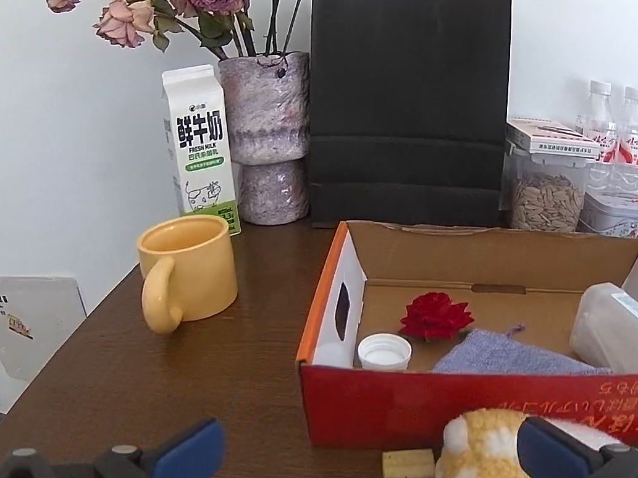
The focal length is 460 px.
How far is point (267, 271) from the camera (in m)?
0.514
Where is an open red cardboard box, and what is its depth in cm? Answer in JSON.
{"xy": [373, 407], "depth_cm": 26.8}
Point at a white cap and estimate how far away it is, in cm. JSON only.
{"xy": [385, 351], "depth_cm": 35.6}
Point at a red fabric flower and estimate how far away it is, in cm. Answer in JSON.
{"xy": [436, 315], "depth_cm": 37.8}
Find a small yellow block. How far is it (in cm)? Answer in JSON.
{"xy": [408, 464], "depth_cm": 26.8}
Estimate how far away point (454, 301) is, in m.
0.453
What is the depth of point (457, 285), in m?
0.473
